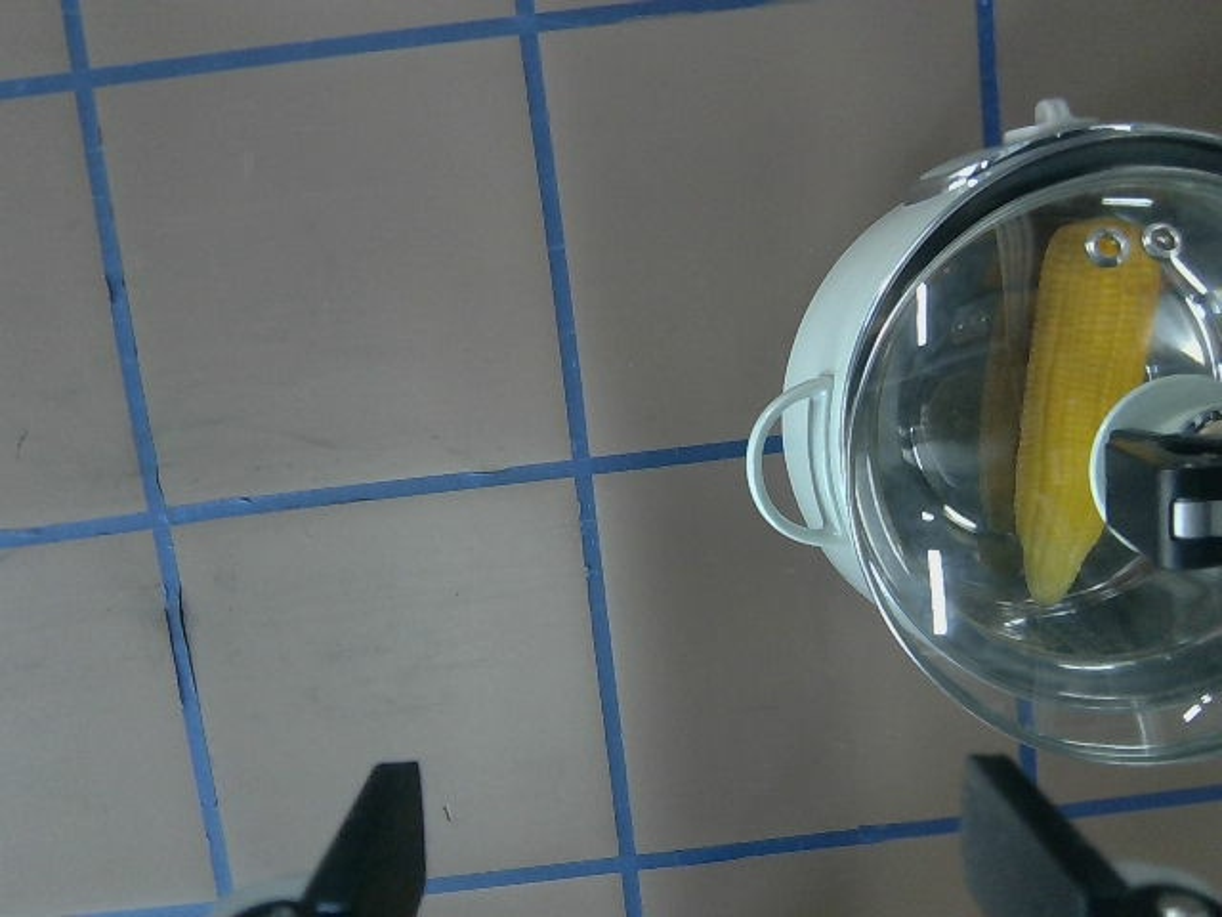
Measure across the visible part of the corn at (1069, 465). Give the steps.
Physical size ≈ 18.0 cm
Edges: (1047, 602), (1110, 221)
Size in the image = √((1110 - 1047)² + (602 - 221)²) = 386 px
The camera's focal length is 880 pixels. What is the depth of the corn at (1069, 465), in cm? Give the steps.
Distance from the camera = focal length · physical size / size in the image = 880 · 18.0 / 386 = 41.0 cm
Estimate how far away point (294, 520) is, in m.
0.498
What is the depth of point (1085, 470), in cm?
40.1
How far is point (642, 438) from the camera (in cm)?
49.4
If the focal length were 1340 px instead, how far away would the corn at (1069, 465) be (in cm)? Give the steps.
Distance from the camera = focal length · physical size / size in the image = 1340 · 18.0 / 386 = 62.5 cm
